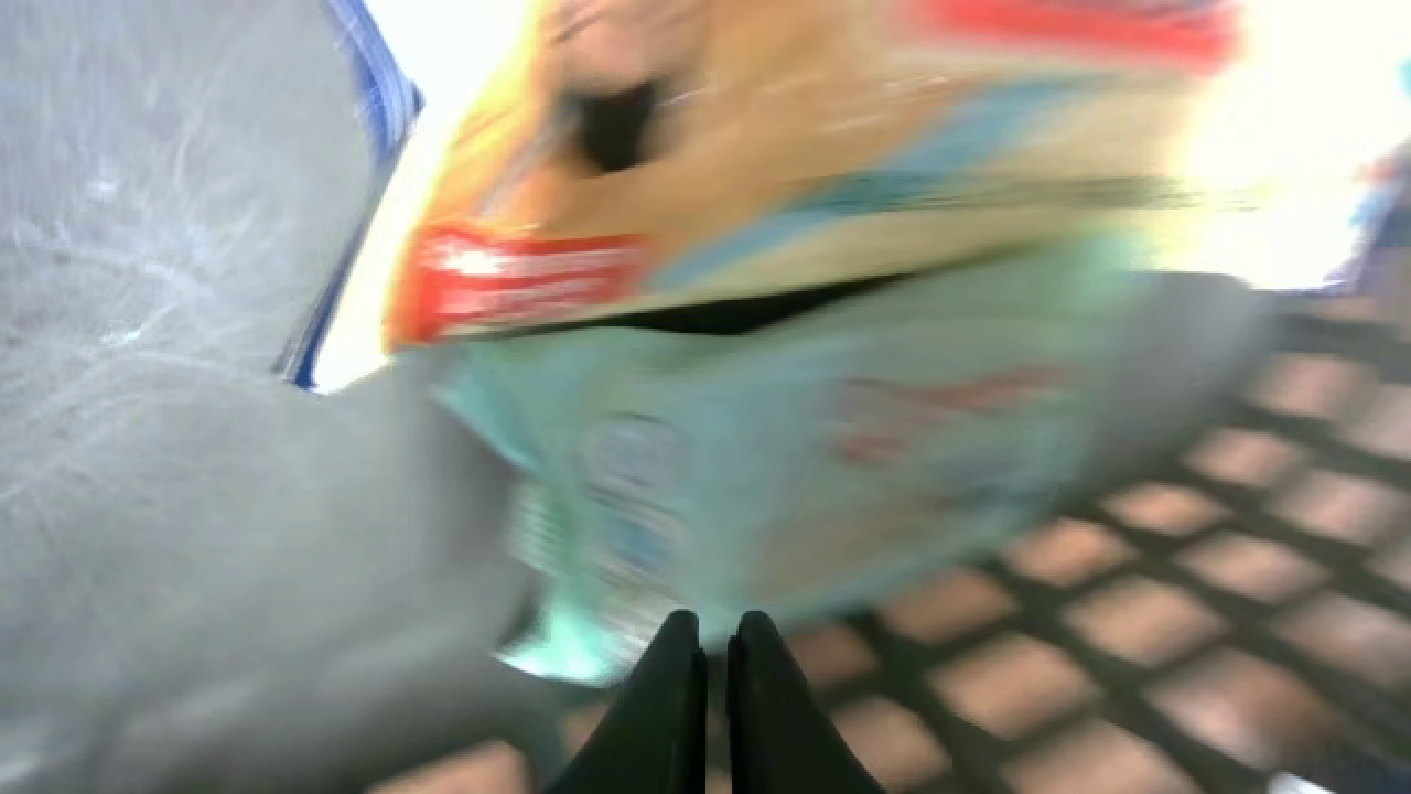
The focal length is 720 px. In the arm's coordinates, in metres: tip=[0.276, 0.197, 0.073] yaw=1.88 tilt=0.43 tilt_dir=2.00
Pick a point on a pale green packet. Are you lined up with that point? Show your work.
Pale green packet: at (722, 514)
Where the gripper would land: (627, 526)
Gap right in the picture: about 0.016 m
Gap up in the picture: about 0.000 m
Picture right, in the arm's axes = (cos(yaw), sin(yaw)) = (cos(1.88), sin(1.88)) = (-0.304, 0.953)
Picture up, in the arm's axes = (-sin(yaw), cos(yaw)) = (-0.953, -0.304)
Move = gap right * picture right + gap up * picture up = 0.016 * (-0.304, 0.953) + 0.000 * (-0.953, -0.304) = (-0.005, 0.015) m
New position = tip + move = (0.276, 0.197) + (-0.005, 0.015) = (0.271, 0.212) m
Distance to move = sqrt((-0.005)^2 + 0.015^2) = 0.016 m
Lined up (within 0.02 m)? 0.016 < 0.02, so yes
